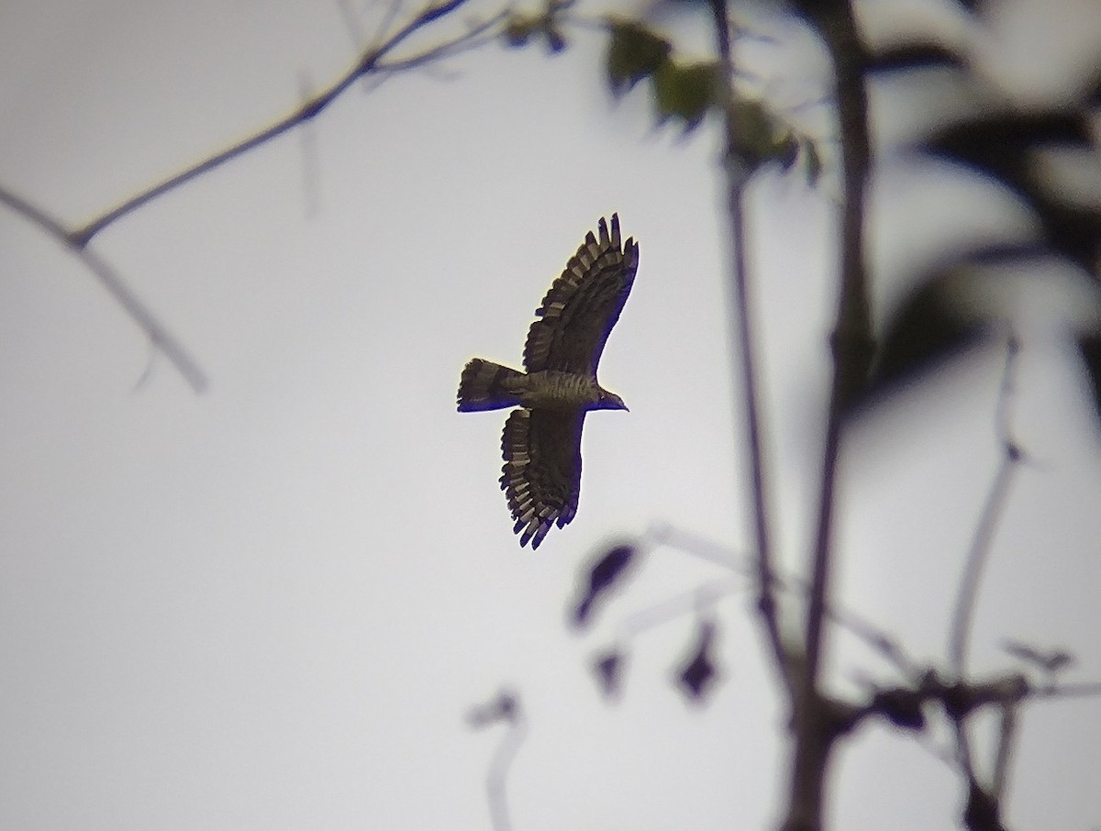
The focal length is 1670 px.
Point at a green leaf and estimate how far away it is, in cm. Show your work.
Pixel: (633, 54)
Endpoints: (612, 94), (646, 27)
Apparent size = sqrt((646 - 612)**2 + (94 - 27)**2) = 75 px
True size ~ 6.0 cm
Depth = focal length * true size / apparent size = 1670 * 6.0 / 75 = 133.6 cm
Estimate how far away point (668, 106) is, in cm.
131.9
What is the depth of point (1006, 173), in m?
0.906
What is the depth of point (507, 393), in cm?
140.0
